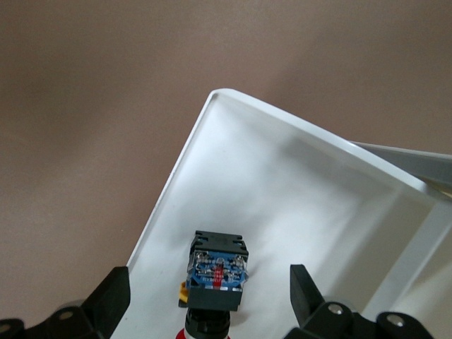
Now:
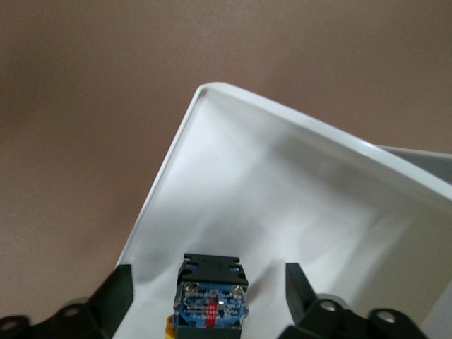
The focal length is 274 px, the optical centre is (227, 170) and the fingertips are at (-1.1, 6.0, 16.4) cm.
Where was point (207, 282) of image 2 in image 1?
[214, 251]
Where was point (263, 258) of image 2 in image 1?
[264, 238]
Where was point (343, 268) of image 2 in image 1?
[332, 247]
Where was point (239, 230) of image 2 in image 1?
[242, 212]
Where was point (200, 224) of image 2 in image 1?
[209, 206]
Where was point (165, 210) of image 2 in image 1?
[181, 194]
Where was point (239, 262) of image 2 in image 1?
[241, 239]
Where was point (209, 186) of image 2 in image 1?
[218, 173]
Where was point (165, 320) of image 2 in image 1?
[180, 285]
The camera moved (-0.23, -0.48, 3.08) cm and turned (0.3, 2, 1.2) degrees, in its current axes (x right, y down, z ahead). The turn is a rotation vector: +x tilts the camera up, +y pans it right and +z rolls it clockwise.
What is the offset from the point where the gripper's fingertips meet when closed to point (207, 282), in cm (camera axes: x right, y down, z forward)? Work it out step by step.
Same point in image 1: (214, 251)
Lens distortion: small
With the camera's turn undone = (214, 251) rotated by (-0.3, -2, -1.2) degrees = (206, 253)
Parallax in y = 253 - 282 = -29 px
Pixels from centre = 253 - 170 = 83 px
Depth = (focal length × move down - pixels from centre × move ahead) / parallax = (274 × (-0.48) - 83 × 3.08) / (-29) = (-131.52 - 255.64) / (-29) = -387.16 / (-29) = 13.4 cm
Right of the camera = (x - centre x) × depth / focal length = (207 - 227) × 13.4 / 274 = -1.0 cm
Down from the camera = (y - centre y) × depth / focal length = (282 - 170) × 13.4 / 274 = 5.5 cm
Offset = (right, down, depth) - fingertips = (-1.0, 5.5, 13.4) - (-1.1, 6.0, 16.4) = (0.1, -0.5, -3.0) cm
Between the fingers? maybe
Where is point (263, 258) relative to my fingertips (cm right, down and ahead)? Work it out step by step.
Same point in image 1: (264, 238)
Lens distortion: small
With the camera's turn undone = (264, 238) rotated by (-0.3, -2, -1.2) degrees = (256, 239)
Parallax in y = 239 - 258 = -19 px
Pixels from centre = 239 - 170 = 69 px
Depth = (focal length × move down - pixels from centre × move ahead) / parallax = (274 × (-0.48) - 69 × 3.08) / (-19) = (-131.52 - 212.52) / (-19) = -344.04 / (-19) = 18.1 cm
Right of the camera = (x - centre x) × depth / focal length = (263 - 227) × 18.1 / 274 = 2.4 cm
Down from the camera = (y - centre y) × depth / focal length = (258 - 170) × 18.1 / 274 = 5.8 cm
Offset = (right, down, depth) - fingertips = (2.4, 5.8, 18.1) - (-1.1, 6.0, 16.4) = (3.5, -0.2, 1.7) cm
Between the fingers? no
